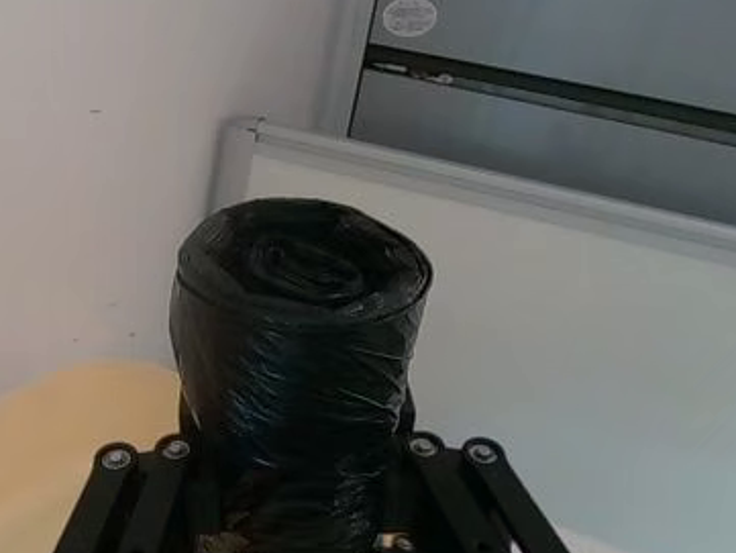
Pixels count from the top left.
I want to know how far pixel (174, 154) is from the camera.

about 64.9 cm

Less than 20 cm between the lens and the garbage bag at (298, 360)? Answer yes or no.

yes

Between pixel (174, 154) and the garbage bag at (298, 360), what's the distance?

about 54.2 cm

distance camera pixel (604, 1)

about 106.9 cm

Work out how far pixel (104, 262) is from the camera's viewpoint.

about 60.0 cm

